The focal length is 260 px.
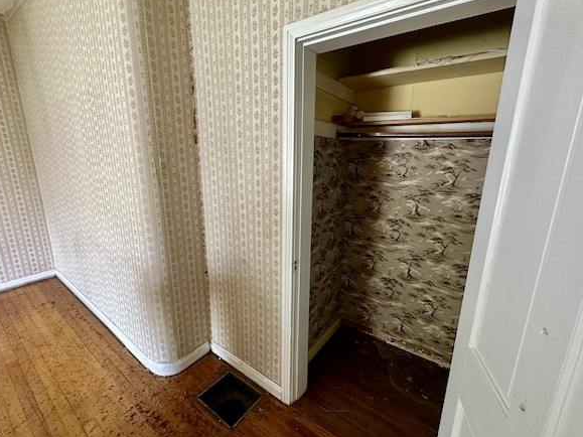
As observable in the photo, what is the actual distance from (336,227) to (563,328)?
1694 mm

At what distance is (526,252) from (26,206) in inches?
159

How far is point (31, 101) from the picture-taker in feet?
7.95

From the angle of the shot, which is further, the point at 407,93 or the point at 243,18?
the point at 407,93

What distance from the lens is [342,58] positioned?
1860 millimetres

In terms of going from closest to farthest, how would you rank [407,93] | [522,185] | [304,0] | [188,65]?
[522,185], [304,0], [188,65], [407,93]

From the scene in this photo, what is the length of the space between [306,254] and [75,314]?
7.90ft

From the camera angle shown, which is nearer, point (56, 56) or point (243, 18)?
point (243, 18)

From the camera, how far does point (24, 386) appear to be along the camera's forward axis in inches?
66.9

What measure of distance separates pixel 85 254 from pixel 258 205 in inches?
74.8

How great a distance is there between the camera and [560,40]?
1.55 feet

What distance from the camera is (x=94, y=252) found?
2.14 meters

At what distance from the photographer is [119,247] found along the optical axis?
1780mm

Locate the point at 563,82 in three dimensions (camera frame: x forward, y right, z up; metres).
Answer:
(0.45, 0.49, 0.25)

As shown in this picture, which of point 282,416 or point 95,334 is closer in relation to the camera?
point 282,416

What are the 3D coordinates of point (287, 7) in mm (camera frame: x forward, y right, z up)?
(1118, -18, 935)

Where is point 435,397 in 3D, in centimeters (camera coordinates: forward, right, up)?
(170, 95, -117)

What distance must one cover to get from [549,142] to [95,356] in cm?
271

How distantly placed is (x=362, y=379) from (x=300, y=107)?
6.02ft

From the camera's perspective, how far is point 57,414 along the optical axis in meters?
1.52

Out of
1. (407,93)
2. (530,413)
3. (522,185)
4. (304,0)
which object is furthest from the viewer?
(407,93)

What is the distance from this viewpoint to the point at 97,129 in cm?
167

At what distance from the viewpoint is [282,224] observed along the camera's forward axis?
4.52ft
